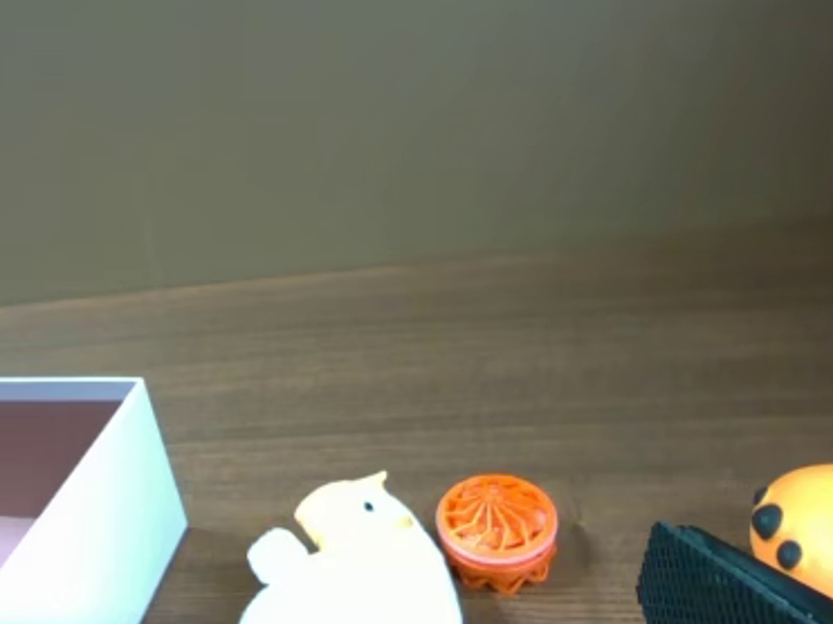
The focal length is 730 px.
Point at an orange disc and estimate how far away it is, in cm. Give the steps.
Location: (495, 510)
Edge pixels: (498, 476), (498, 589)
Apparent size = 589 - 476 = 113 px
Physical size ~ 5.1 cm
Depth = focal length * physical size / apparent size = 730 * 5.1 / 113 = 32.9 cm
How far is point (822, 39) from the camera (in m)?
0.536
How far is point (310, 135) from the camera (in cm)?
59.5
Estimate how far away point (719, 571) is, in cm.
7.9
